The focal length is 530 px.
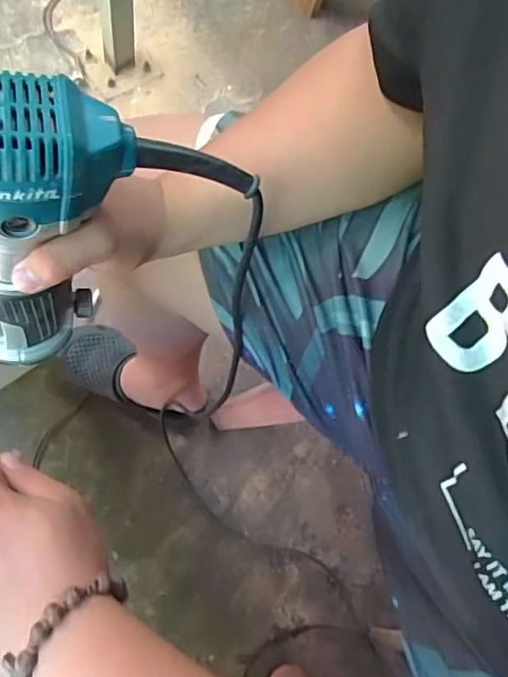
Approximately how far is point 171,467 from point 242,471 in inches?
4.91

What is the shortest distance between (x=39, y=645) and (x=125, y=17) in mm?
1077

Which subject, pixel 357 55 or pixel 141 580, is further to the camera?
pixel 141 580

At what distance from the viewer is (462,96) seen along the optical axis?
22.4 centimetres

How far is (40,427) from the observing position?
0.91 m

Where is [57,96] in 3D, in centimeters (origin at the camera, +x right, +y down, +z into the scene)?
(-9.9, -12.0, 23.8)

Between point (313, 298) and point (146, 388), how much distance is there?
50.4 centimetres

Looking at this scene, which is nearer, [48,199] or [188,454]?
[48,199]

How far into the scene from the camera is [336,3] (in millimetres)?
1304

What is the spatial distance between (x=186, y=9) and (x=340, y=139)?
106.2cm

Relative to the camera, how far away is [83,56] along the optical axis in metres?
1.08

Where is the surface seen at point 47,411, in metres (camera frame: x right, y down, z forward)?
(-0.391, 0.134, 0.926)

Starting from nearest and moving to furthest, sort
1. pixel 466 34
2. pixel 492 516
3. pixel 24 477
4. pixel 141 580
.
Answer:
pixel 466 34
pixel 492 516
pixel 24 477
pixel 141 580

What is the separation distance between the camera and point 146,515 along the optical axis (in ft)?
2.91

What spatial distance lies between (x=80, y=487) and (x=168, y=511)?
0.503 ft

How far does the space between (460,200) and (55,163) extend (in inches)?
7.07

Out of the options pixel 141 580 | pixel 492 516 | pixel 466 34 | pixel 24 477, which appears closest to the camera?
pixel 466 34

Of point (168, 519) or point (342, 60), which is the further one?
point (168, 519)

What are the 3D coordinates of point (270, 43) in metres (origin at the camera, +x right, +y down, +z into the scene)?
(0.025, -0.703, 1.223)

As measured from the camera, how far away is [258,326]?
0.45 metres

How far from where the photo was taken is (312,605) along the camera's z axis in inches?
35.42

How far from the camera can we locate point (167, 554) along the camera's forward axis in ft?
2.90

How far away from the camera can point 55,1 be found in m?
1.10
